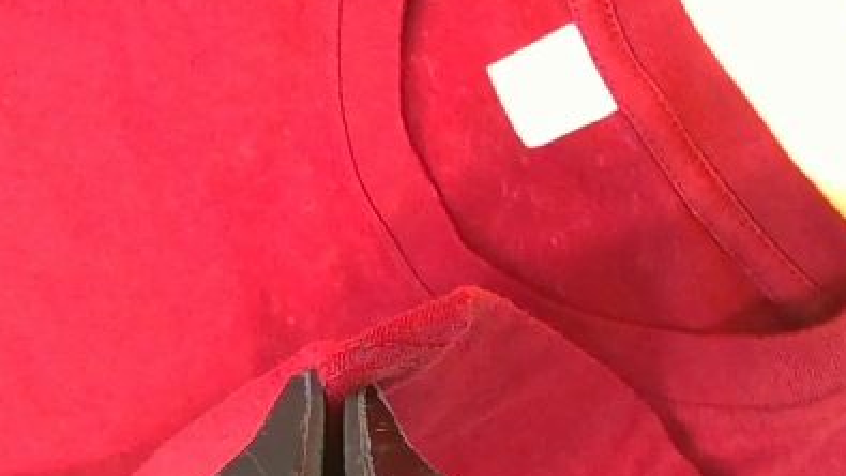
### how wide would u say the white label near (551, 84) is
I need it in meters.
My estimate is 0.025 metres.

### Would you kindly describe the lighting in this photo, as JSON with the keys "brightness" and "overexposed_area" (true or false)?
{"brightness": "bright", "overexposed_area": true}

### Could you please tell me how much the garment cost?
Sorry, the photo can't show that.

### Identify the one closer to the camera: the shirt near (28, 134) or the white label near (551, 84).
The white label.

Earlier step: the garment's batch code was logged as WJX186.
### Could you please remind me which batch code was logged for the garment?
The batch code logged for the garment was WJX186.

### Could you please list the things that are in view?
Red shirt, white label, gripper jaws

